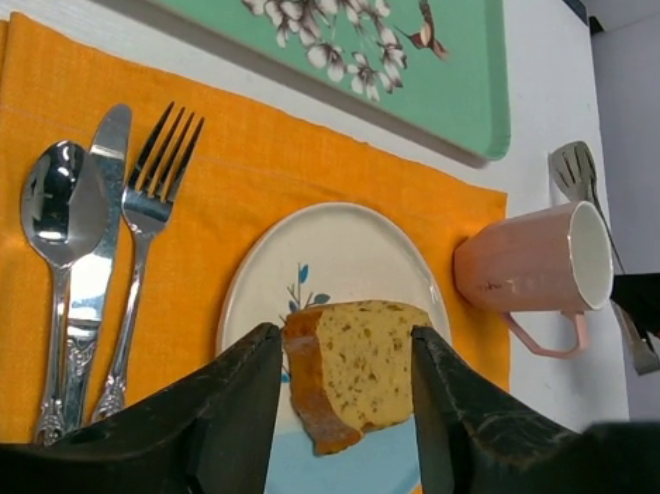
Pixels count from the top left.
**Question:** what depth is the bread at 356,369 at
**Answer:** 32.9cm

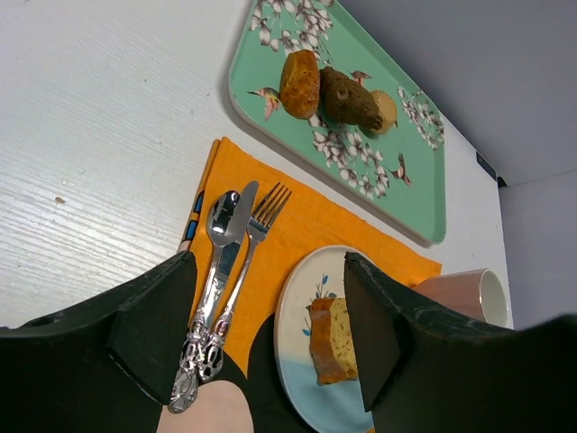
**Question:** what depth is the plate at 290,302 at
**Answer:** 36.5cm

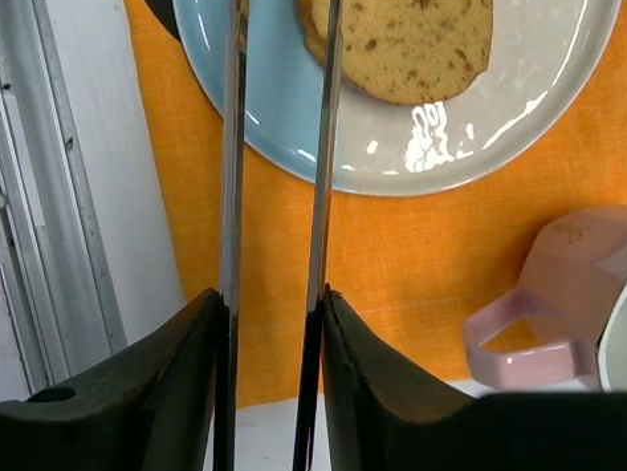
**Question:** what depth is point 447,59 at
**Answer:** 23.0cm

